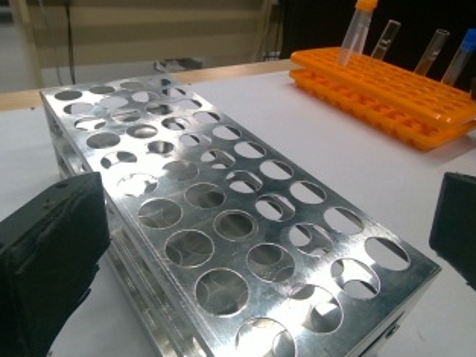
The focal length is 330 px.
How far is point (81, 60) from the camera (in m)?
1.443
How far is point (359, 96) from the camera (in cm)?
43.4
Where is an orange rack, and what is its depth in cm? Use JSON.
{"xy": [418, 110], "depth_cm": 36.1}
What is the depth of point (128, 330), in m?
0.172
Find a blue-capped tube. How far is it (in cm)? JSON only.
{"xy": [475, 35], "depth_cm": 34.1}
